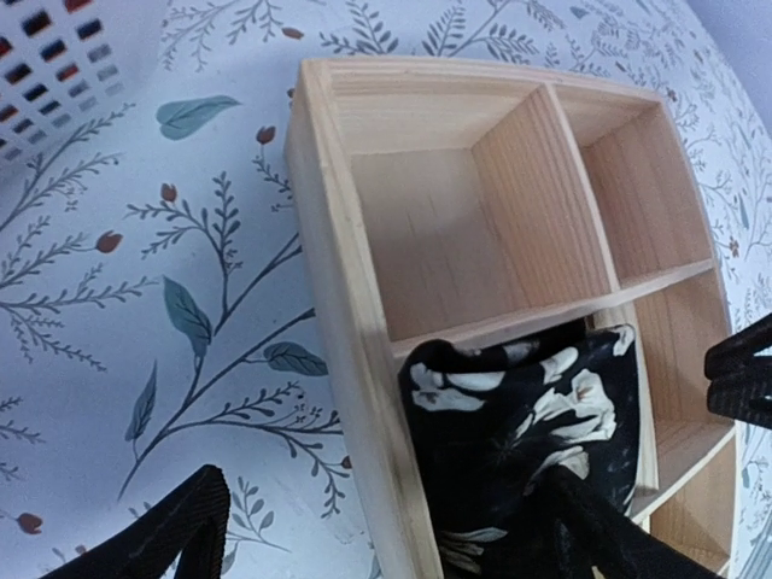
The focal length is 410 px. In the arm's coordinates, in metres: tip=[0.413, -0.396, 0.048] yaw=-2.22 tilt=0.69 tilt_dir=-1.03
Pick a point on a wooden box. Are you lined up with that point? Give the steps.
Wooden box: pixel (486, 204)
Where the gripper would land if lowered straight down: (383, 492)
Gap right in the image ≈ 0.056 m
Gap up in the image ≈ 0.095 m
Image right, in the arm's axes = (cos(yaw), sin(yaw)) = (cos(-2.22), sin(-2.22)) = (-0.605, -0.797)
Image up, in the arm's axes = (-sin(yaw), cos(yaw)) = (0.797, -0.605)
Move = gap right × image right + gap up × image up = 0.056 × (-0.605, -0.797) + 0.095 × (0.797, -0.605) = (0.042, -0.102) m
New position = tip + move = (0.413, -0.396) + (0.042, -0.102) = (0.455, -0.498) m
Distance to move = √(0.042² + (-0.102)²) = 0.110 m
Lined up (within 0.02 m)? 0.110 ≥ 0.02, so no
